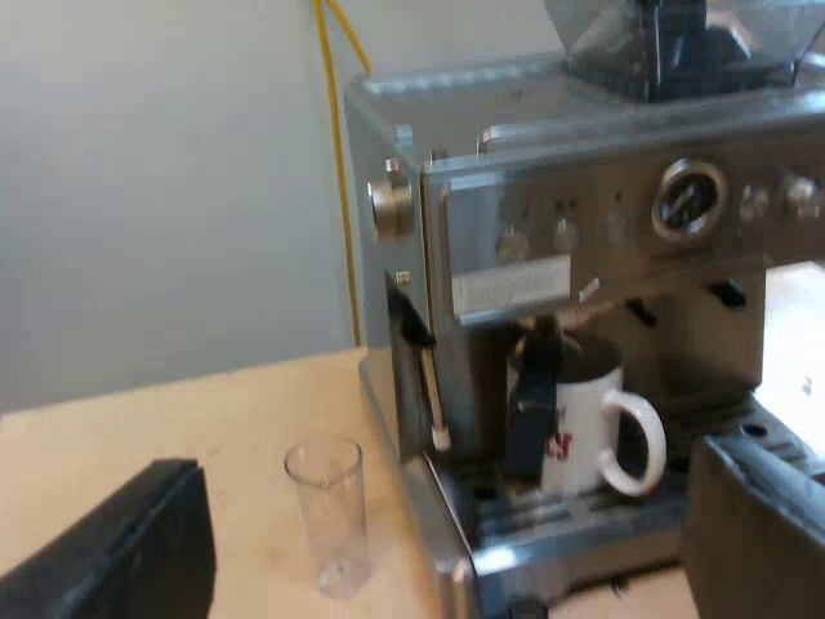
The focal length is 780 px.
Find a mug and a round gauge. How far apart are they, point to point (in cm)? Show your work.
Mug: at (580, 457), depth ~ 53.8 cm
Round gauge: at (691, 196), depth ~ 43.8 cm
Difference in the image plane ~ 16.7 cm
Depth difference = 53.8 - 43.8 = 10.0 cm
Distance = sqrt(difference in the image plane**2 + depth difference**2) = sqrt(16.7**2 + 10.0**2) = 19.5 cm
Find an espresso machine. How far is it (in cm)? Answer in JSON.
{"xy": [616, 186], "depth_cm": 42.0}
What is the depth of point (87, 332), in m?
1.127
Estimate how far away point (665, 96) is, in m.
0.477
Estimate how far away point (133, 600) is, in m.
0.090
